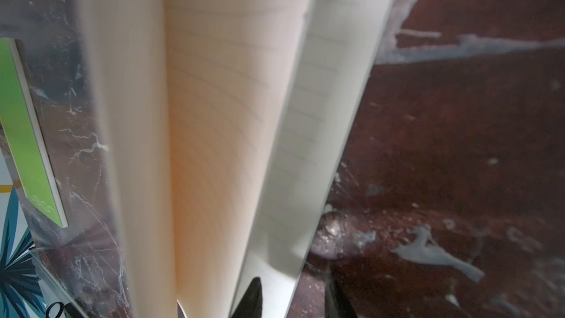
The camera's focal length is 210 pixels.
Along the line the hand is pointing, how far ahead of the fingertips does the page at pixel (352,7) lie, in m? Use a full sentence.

The axial distance from the jaws to the page at pixel (352,7) is 0.019 meters.

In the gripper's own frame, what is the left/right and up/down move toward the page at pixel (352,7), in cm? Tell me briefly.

Go 1.8 centimeters right and 10.1 centimeters up.

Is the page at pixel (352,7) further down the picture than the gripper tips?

No.

